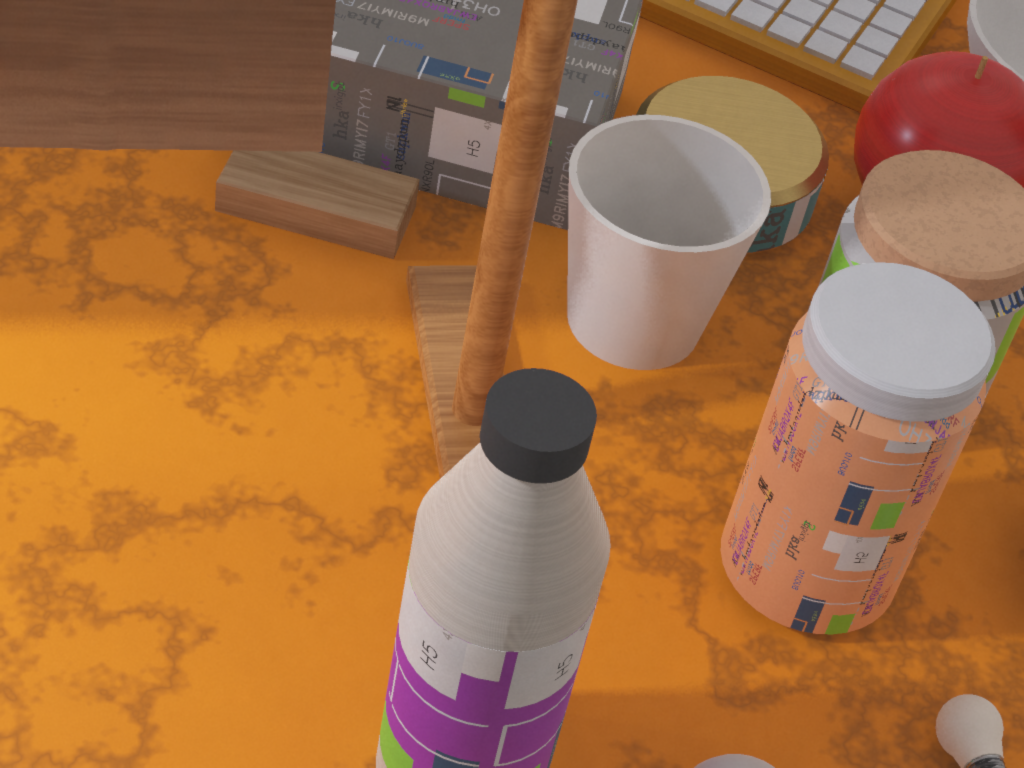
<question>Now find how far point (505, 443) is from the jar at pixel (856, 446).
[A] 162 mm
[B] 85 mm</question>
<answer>A</answer>
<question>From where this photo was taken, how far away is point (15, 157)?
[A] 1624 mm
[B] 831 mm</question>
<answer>B</answer>
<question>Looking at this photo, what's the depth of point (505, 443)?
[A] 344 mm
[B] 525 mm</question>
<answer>B</answer>
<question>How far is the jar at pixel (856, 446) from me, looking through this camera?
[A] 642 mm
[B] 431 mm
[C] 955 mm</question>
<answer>A</answer>
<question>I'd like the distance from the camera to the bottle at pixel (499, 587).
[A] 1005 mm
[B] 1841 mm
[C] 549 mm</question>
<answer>C</answer>
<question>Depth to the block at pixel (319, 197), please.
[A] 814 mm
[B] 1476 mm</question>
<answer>A</answer>
